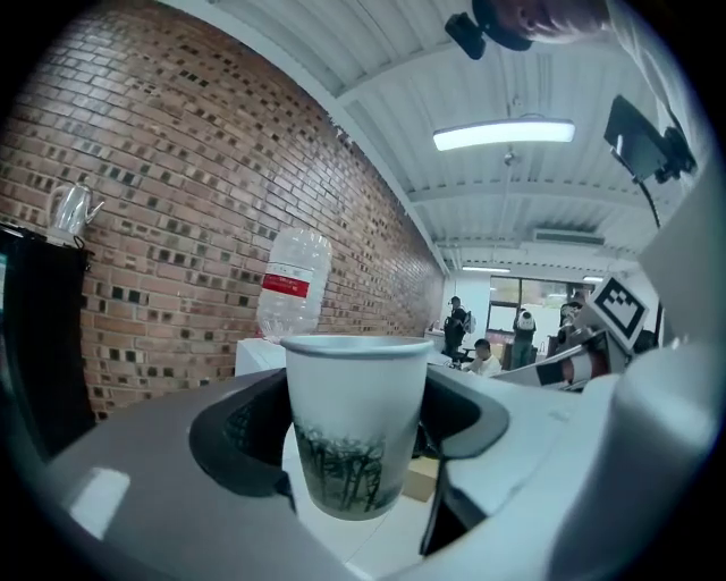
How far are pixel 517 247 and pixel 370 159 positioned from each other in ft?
9.903

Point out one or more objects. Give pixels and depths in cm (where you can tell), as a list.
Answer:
- white water dispenser (259,354)
- white paper cup (355,423): 5.8 cm

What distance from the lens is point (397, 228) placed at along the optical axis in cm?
197.3

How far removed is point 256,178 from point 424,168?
199.1 centimetres

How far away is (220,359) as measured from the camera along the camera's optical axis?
25.07 inches

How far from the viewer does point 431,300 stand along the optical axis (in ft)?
11.990

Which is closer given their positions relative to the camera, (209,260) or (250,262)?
(209,260)

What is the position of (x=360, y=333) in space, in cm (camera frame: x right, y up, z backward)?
(-0.7, -39.4, -152.6)

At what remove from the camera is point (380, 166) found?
5.069 feet

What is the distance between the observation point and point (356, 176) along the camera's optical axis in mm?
1298

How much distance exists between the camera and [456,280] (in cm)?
463.8

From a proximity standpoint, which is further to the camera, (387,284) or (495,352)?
(495,352)

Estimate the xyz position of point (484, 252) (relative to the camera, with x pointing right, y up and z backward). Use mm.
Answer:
(3026, 909, -3614)

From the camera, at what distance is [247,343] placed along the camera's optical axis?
0.572m

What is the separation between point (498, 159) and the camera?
1336 millimetres

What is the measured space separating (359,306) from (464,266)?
4093 mm

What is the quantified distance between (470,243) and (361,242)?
2.825m

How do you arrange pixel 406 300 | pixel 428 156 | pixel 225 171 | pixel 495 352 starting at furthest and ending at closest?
1. pixel 495 352
2. pixel 406 300
3. pixel 428 156
4. pixel 225 171
